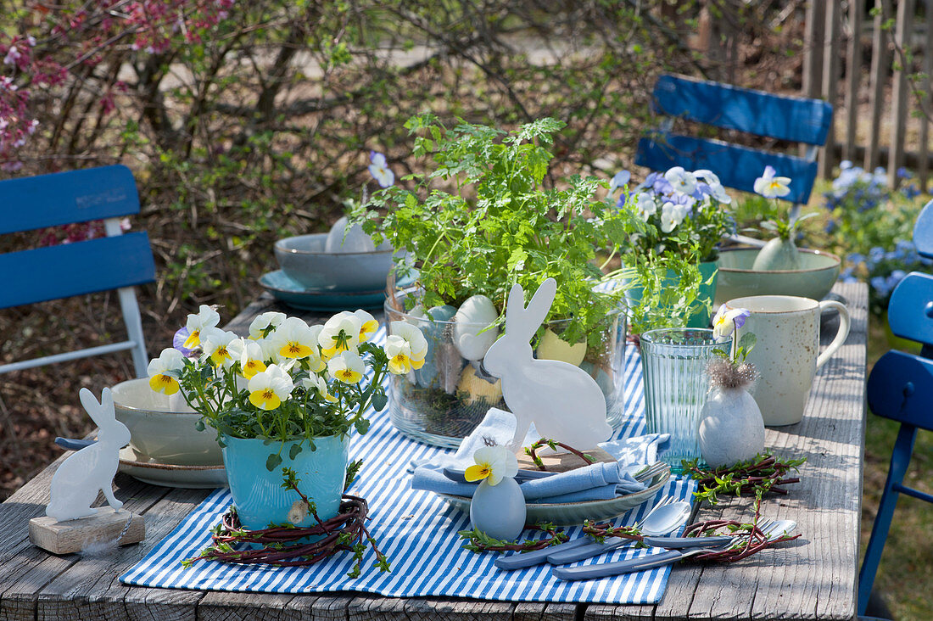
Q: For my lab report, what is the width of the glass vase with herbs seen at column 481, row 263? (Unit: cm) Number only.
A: 25.6
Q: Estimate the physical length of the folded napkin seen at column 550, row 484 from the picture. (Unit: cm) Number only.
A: 20.6
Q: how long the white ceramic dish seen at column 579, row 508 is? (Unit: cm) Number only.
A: 18.1
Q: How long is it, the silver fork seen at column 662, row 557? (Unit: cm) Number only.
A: 19.3
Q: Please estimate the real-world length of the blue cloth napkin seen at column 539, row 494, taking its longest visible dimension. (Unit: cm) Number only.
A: 19.6
